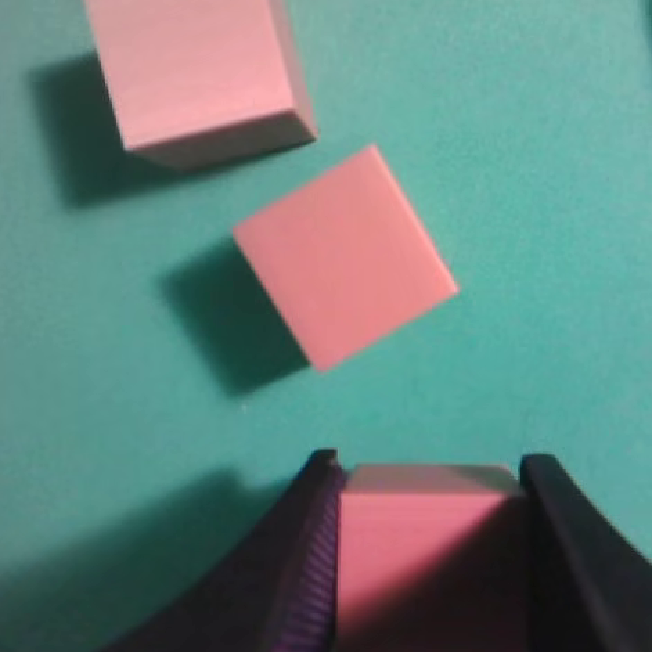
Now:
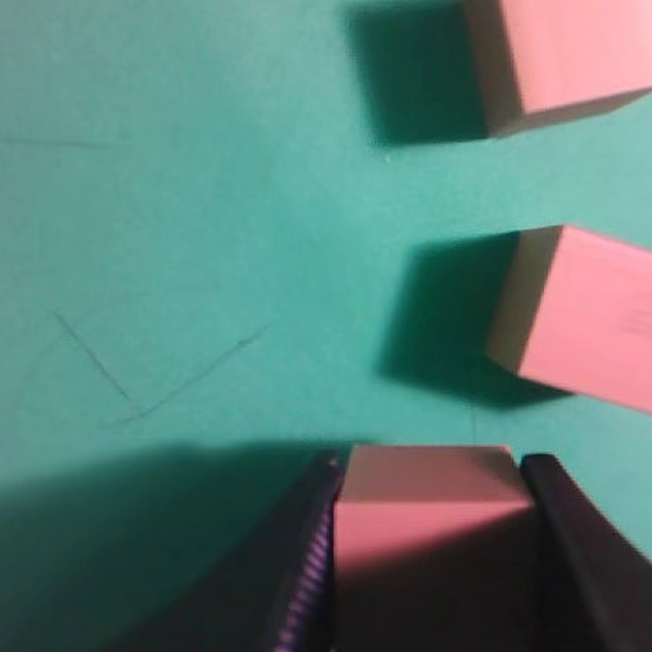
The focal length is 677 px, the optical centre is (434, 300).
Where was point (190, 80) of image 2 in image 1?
[42, 401]
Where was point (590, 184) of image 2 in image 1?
[451, 362]
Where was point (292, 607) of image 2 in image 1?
on the gripper
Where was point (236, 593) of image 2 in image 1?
on the gripper
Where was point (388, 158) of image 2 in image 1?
[244, 406]
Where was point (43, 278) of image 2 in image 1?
out of view
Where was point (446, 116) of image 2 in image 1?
[287, 348]
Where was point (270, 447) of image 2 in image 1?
out of view
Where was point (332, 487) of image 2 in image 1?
on the gripper
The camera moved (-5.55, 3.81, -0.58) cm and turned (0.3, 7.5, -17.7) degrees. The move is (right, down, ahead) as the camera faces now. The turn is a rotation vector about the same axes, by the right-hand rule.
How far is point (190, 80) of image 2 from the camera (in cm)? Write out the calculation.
Match in image 1: (42, 401)
Lens distortion: small
Without the rotation = (42, 401) rotated by (-0.3, -7.5, 17.7) degrees = (-100, 264)
Disparity in x = -100 - 190 = -290 px
Pixels from centre = -100 - 434 = -534 px
Depth = (focal length * move right - pixels from centre * move ahead) / disparity = (677 * (-5.55) - (-534) * (-0.58)) / (-290) = (-3757.35 - 309.72) / (-290) = -4067.07 / (-290) = 14.0 cm
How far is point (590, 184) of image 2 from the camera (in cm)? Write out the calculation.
Match in image 1: (451, 362)
Lens distortion: small
Without the rotation = (451, 362) rotated by (-0.3, -7.5, 17.7) degrees = (343, 355)
Disparity in x = 343 - 590 = -247 px
Pixels from centre = 343 - 434 = -91 px
Depth = (focal length * move right - pixels from centre * move ahead) / disparity = (677 * (-5.55) - (-91) * (-0.58)) / (-247) = (-3757.35 - 52.78) / (-247) = -3810.13 / (-247) = 15.4 cm
